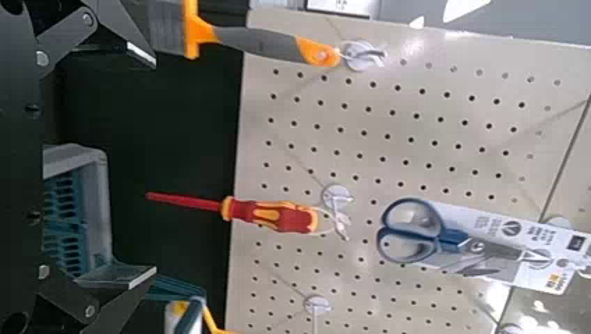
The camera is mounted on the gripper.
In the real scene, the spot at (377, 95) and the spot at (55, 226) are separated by 38.4 cm, point to point.
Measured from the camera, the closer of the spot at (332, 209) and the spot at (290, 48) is the spot at (290, 48).
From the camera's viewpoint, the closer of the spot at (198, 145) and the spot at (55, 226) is the spot at (55, 226).
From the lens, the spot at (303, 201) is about 40.3 cm away.
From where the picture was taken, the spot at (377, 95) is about 35.8 cm away.
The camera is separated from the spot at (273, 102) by 37.1 cm.
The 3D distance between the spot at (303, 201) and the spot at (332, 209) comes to 4.0 cm.
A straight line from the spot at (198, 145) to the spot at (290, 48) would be 20.2 cm long.
